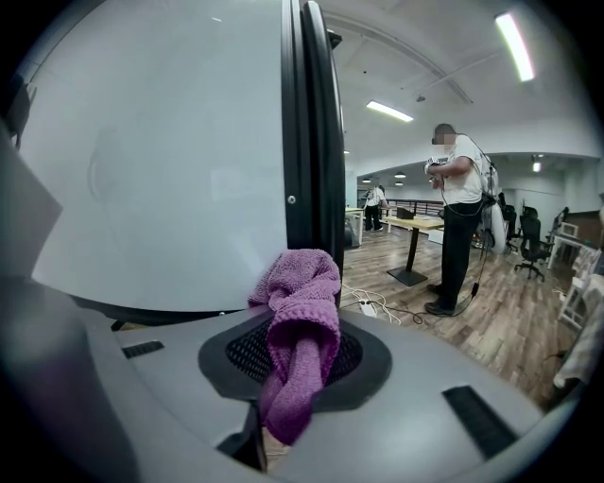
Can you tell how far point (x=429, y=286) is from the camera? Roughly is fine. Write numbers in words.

four feet

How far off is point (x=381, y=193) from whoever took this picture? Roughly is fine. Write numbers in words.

eleven feet

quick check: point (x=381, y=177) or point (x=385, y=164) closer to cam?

point (x=385, y=164)

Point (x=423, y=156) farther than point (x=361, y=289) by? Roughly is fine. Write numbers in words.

five feet

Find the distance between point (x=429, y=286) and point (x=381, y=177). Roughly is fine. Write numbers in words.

fifteen feet

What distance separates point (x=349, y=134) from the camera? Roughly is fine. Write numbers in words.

fourteen feet

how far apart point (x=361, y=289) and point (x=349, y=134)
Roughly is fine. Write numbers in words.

seventeen feet

